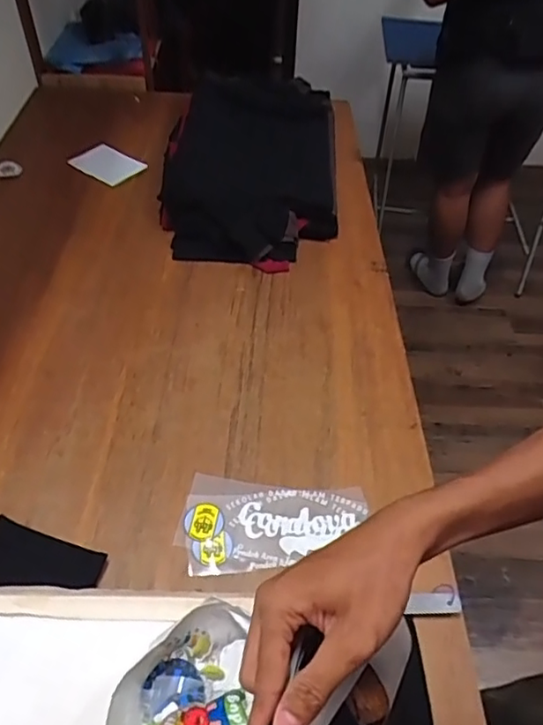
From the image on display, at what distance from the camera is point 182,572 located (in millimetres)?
733

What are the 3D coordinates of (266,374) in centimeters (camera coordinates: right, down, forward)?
(-0.8, 2.0, 96.0)

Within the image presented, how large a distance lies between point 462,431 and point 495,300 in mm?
722

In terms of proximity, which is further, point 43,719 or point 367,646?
point 43,719

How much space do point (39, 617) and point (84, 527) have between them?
242 millimetres

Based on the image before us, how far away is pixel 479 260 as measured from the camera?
2331 mm

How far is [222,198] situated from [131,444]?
21.95 inches

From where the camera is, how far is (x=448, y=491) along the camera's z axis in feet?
1.215

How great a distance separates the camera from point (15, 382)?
2.995ft

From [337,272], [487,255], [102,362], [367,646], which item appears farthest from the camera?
[487,255]

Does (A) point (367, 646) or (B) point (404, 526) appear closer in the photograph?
(A) point (367, 646)

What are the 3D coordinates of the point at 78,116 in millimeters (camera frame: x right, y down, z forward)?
(-480, -609, 1435)

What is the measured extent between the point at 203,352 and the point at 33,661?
559mm

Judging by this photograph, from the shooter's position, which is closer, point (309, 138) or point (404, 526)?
point (404, 526)

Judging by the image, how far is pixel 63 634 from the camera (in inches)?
20.48

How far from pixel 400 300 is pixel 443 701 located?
1.751 m

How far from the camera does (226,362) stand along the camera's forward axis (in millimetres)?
963

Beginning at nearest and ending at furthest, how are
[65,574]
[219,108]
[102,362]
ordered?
[65,574]
[102,362]
[219,108]

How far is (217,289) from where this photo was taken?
3.521 ft

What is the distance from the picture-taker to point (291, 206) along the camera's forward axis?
1.153 metres

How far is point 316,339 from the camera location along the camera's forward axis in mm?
1021

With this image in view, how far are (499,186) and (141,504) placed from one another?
195.6cm

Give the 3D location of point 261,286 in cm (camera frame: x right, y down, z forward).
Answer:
(-1.9, -14.5, 110.0)
